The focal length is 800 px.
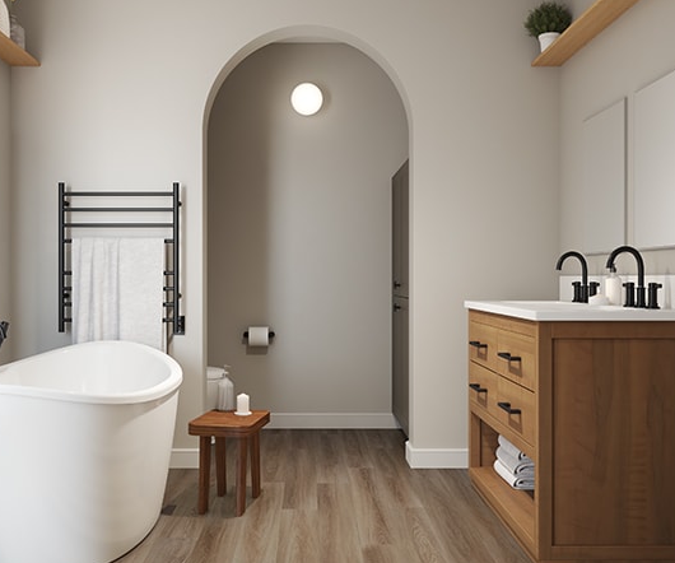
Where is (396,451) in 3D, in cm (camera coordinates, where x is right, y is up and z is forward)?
(36, -103, 484)

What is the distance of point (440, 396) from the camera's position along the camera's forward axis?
4421mm

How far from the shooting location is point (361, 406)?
5.60 meters

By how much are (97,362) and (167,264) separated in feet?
2.15

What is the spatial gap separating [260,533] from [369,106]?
3.27 metres

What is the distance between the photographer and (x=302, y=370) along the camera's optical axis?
219 inches

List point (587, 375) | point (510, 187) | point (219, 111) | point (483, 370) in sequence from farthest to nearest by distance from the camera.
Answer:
point (219, 111)
point (510, 187)
point (483, 370)
point (587, 375)

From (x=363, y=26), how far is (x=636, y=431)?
2.66 metres

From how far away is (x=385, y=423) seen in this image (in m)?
5.58

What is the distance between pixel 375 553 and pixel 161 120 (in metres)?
2.55

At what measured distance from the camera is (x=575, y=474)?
2.77m

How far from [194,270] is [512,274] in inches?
68.6

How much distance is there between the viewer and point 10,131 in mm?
4300

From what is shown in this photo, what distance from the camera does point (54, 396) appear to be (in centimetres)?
256

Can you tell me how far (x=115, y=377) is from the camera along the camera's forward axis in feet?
13.3

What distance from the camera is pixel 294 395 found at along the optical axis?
5.57 meters

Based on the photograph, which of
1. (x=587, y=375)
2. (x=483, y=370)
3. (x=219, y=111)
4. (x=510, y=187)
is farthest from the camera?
(x=219, y=111)

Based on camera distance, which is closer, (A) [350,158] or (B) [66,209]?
(B) [66,209]

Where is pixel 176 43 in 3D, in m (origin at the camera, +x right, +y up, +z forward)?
(-0.88, 1.30, 4.33)

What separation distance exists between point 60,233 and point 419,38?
87.7 inches

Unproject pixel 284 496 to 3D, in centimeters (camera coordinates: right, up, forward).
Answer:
(-25, -102, 381)

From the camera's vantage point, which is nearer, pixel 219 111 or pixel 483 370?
pixel 483 370
